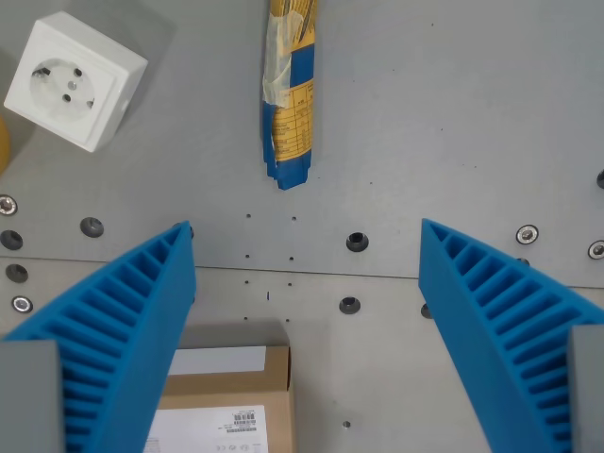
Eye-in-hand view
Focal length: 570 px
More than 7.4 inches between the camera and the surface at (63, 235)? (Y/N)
Y
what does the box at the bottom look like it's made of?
brown cardboard
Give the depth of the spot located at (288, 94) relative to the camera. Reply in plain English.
The depth is 14.7 inches.
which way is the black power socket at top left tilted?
the socket is white, not black; it's tilted clockwise
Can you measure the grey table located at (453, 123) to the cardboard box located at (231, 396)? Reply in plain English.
10.5 inches
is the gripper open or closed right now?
open, jaws wide apart
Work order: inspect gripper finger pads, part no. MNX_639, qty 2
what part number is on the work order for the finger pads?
The part number is MNX_639.
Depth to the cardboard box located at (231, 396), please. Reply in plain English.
Around 17.5 inches.
